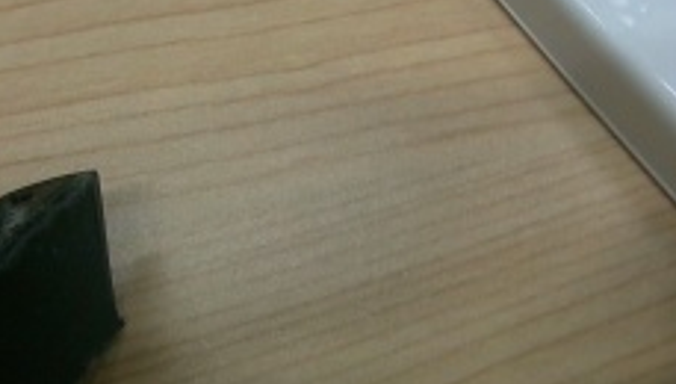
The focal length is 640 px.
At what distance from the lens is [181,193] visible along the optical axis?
0.11 m

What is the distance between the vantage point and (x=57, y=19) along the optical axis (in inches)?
4.85

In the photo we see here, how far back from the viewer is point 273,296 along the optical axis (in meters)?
0.10

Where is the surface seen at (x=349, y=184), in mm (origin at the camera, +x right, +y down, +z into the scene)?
(2, -1, 109)

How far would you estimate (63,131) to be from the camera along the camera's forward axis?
0.11m

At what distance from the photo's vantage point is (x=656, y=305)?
0.10 meters

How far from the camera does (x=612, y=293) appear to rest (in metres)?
0.10

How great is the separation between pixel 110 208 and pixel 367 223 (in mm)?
43

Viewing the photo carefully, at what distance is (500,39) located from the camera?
0.12 meters

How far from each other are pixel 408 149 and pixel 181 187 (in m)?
0.04

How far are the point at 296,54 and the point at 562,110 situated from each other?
4.9cm

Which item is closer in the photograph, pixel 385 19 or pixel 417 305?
pixel 417 305

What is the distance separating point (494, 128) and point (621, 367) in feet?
0.14

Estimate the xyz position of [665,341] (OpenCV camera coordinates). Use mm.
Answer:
(50, 23, 96)

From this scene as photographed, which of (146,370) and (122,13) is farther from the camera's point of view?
(122,13)

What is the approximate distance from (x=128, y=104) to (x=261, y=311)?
0.149 feet

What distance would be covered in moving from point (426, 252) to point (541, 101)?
3.6cm

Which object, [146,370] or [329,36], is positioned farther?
[329,36]

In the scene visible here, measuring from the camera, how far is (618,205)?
0.346ft

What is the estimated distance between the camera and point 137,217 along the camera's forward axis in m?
0.11

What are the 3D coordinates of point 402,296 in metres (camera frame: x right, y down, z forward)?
(0.010, 0.016, 0.101)
